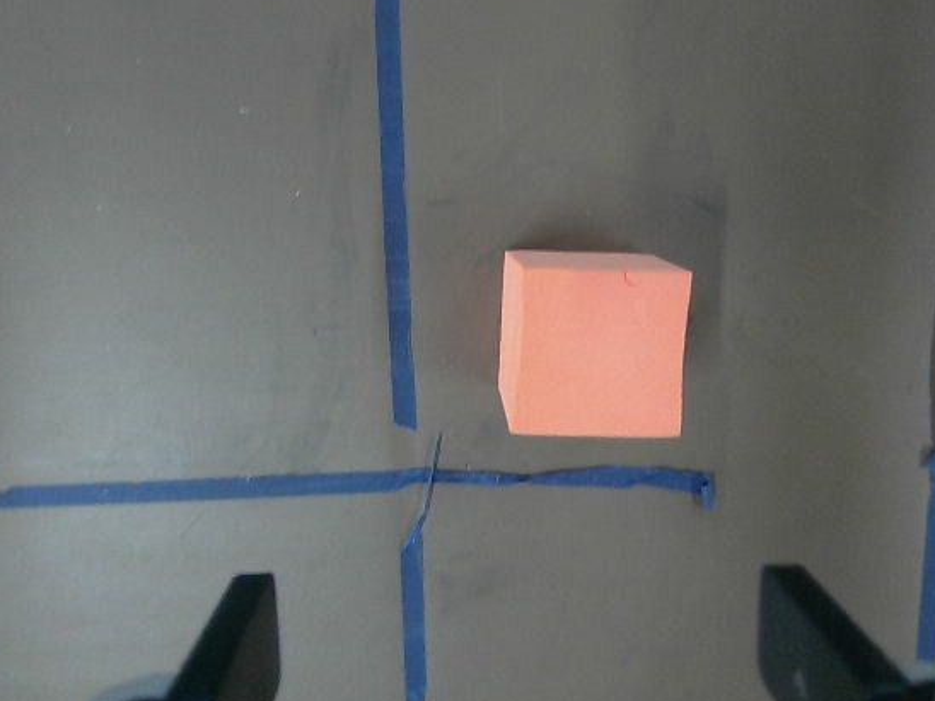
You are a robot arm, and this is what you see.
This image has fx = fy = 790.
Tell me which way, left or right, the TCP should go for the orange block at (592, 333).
right

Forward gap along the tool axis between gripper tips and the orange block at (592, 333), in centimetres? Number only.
12.0

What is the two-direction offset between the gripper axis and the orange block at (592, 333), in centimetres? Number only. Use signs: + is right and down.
3.5, -3.5

